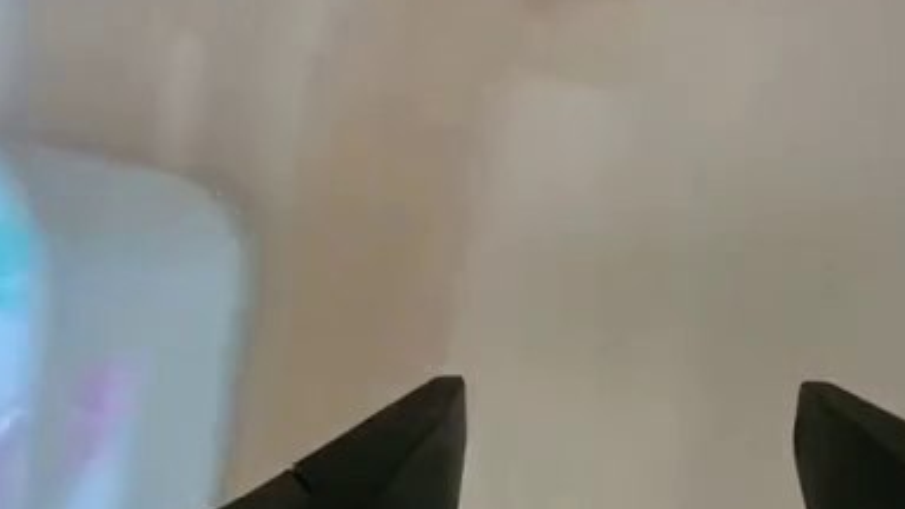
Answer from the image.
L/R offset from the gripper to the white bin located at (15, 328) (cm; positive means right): -16.5
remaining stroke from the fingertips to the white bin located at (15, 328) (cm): 10.0
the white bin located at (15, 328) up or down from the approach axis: down
